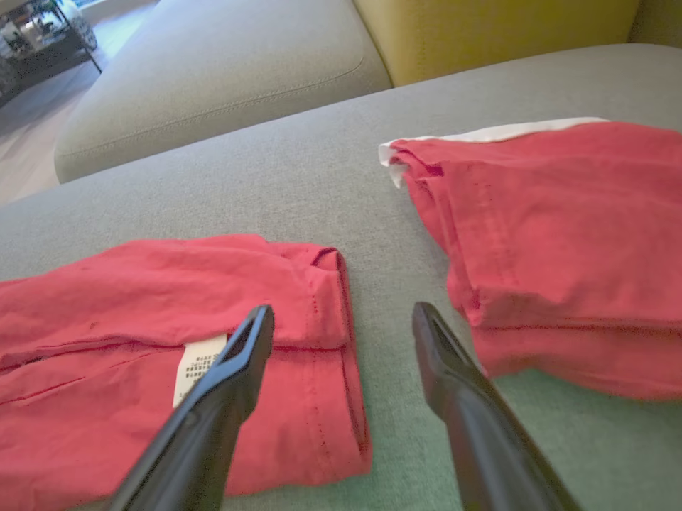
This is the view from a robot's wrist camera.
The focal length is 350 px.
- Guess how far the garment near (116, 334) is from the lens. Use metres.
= 0.182
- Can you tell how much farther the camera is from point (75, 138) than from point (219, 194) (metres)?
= 0.271
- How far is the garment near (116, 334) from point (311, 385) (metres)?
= 0.115
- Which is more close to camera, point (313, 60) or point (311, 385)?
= point (311, 385)
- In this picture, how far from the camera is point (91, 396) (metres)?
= 0.171
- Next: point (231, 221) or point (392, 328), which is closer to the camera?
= point (392, 328)
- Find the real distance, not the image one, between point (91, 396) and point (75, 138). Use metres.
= 0.564
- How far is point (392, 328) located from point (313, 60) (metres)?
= 0.495
